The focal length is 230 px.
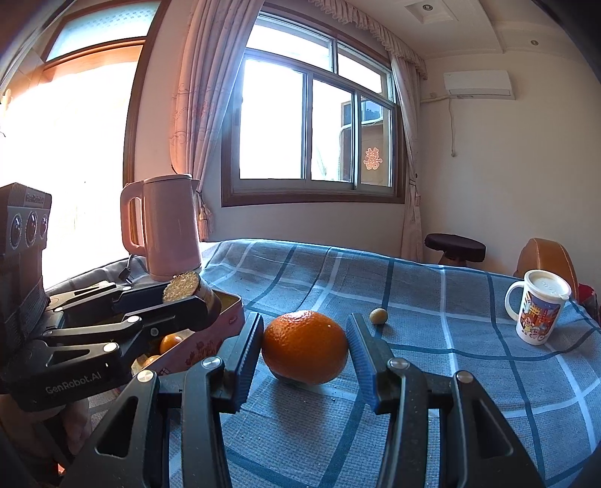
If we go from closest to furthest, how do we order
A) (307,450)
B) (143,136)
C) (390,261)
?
(307,450) → (390,261) → (143,136)

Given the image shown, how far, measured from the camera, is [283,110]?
1.338 meters

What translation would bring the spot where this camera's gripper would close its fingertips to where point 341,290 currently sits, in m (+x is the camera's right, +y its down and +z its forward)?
(0.067, 0.020, 0.276)

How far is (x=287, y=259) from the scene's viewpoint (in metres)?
0.484

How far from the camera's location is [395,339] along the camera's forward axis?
0.923ft

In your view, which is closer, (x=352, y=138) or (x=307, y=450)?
(x=307, y=450)

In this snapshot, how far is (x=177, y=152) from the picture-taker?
920 millimetres

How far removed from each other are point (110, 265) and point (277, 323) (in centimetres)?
56.3

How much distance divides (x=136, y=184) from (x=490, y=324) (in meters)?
0.739

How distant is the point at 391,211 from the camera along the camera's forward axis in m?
2.138

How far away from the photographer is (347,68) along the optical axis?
5.129 ft

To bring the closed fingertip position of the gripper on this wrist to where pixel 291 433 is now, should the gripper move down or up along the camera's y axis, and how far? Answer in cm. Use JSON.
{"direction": "down", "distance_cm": 11.1}

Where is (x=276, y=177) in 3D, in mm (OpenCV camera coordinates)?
(-177, -540, 1462)

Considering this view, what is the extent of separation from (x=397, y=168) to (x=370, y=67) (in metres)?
1.164

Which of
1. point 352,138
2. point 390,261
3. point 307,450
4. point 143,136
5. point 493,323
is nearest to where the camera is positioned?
point 307,450

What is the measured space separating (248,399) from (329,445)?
3.45 inches

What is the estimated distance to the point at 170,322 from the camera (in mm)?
111

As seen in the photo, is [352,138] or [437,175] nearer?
[352,138]

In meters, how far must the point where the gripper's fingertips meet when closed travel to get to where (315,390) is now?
0.120

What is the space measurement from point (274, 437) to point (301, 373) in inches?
4.29

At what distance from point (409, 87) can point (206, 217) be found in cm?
229.6

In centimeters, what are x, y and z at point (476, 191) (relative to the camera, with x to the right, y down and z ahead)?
(175.2, -68.0, 178.3)

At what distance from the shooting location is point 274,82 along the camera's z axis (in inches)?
48.27

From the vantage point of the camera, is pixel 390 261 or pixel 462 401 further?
pixel 390 261

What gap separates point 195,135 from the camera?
3.007 feet

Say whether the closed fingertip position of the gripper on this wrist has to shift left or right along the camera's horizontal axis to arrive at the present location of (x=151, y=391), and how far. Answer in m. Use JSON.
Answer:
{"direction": "left", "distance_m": 0.052}

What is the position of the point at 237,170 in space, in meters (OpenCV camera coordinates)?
(-0.382, -0.507, 1.229)
